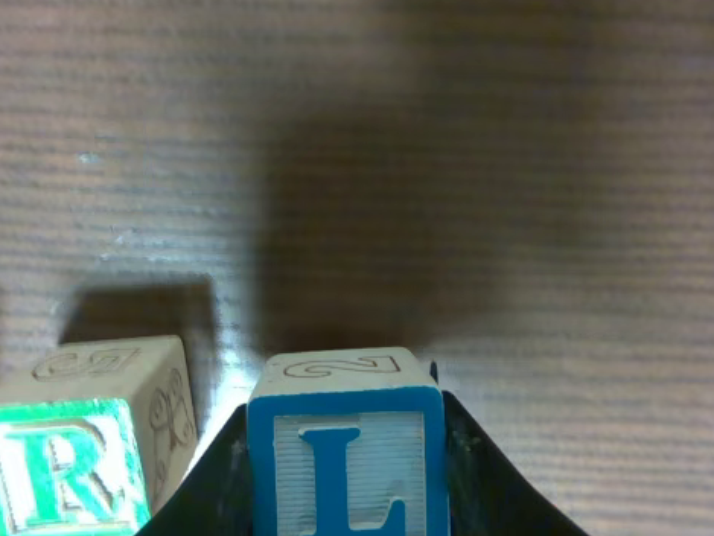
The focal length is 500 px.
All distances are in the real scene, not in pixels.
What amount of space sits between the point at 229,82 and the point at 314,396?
6.6 cm

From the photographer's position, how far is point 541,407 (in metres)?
0.118

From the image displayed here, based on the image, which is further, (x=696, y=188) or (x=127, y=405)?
(x=696, y=188)

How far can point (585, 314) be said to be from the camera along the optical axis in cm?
11.4

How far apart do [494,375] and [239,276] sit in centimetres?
6.3

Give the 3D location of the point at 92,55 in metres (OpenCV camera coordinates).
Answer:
(-0.055, -0.044, 0.098)

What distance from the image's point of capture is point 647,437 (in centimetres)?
12.1

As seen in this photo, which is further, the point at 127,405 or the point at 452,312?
the point at 452,312

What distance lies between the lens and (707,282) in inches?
4.49

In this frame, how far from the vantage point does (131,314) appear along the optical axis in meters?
0.109

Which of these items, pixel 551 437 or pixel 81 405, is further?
pixel 551 437

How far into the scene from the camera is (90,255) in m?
0.106

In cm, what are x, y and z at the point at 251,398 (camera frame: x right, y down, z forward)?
(-1.6, 2.0, 7.5)

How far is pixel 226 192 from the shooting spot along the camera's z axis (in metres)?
0.105

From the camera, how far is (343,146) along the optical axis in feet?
0.342

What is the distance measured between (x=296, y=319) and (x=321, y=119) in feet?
0.144

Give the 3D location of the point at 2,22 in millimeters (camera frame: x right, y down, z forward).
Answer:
(-72, -50, 96)

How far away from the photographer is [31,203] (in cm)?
10.3

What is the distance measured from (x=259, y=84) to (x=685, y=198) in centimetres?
9.5

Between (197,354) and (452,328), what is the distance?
5.9 cm

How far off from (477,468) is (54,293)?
0.096 meters
